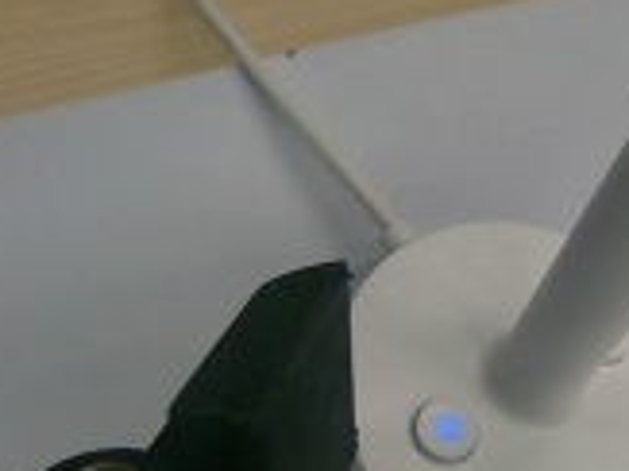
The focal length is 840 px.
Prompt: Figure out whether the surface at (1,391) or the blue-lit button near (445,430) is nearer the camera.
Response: Comparing how far the blue-lit button near (445,430) and the surface at (1,391) are from the camera, the nearer is the blue-lit button near (445,430).

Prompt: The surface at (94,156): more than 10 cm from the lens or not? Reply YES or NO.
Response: YES

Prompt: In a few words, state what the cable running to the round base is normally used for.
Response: Supplying electrical power

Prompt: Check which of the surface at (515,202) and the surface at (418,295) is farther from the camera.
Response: Of the surface at (515,202) and the surface at (418,295), the one with the larger depth is the surface at (515,202).

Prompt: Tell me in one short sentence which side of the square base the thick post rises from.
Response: The base is round rather than square, and the post rises from its right-hand part in this view.

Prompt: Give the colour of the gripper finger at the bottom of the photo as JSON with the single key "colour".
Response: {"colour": "black"}

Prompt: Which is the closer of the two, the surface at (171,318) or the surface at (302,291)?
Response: Checking the surface at (171,318) against the surface at (302,291), the one with less depth is the surface at (302,291).

